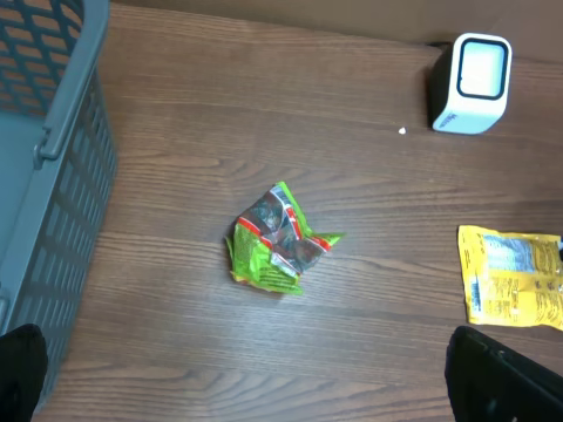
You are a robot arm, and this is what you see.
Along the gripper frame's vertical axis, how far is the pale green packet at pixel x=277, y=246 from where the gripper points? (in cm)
Down: 18 centimetres.

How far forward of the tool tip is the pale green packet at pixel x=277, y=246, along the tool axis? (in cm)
About 34 centimetres.

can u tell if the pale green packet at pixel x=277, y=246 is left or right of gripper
Right.

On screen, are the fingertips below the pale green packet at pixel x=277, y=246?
Yes.

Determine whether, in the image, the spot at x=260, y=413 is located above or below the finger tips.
Below.

